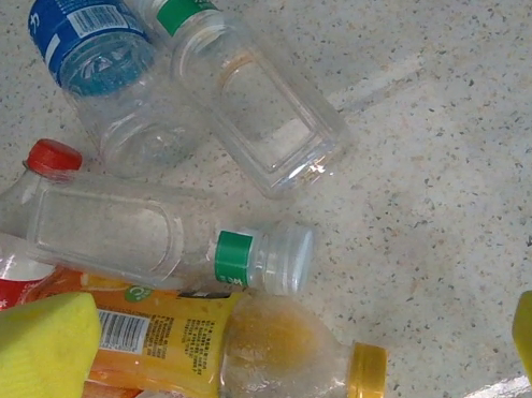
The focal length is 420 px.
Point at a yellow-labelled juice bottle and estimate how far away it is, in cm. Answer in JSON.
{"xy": [235, 351], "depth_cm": 20.8}
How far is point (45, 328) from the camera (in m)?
0.076
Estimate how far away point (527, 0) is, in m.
0.252
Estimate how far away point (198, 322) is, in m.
0.217
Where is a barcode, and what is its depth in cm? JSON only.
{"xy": [123, 332], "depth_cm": 22.1}
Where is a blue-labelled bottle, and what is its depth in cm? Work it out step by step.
Pixel: (89, 39)
Opposite edges: (60, 85), (147, 40)
Apparent size = √((147 − 60)² + (85 − 40)²) = 98 px
Actual size ≈ 5.8 cm
Distance = focal length × actual size / apparent size = 420 × 5.8 / 98 = 24.9 cm
